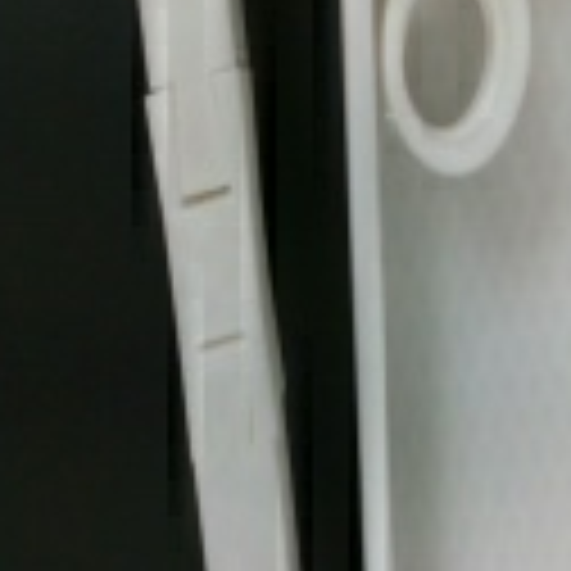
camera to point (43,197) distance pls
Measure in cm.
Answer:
20.0 cm
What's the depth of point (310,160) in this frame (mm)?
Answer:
195 mm
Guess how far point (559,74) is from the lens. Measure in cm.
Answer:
18.8 cm
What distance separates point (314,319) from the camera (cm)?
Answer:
19.9 cm
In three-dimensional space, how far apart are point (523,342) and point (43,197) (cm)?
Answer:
13.4 cm
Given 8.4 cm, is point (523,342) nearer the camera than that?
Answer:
no
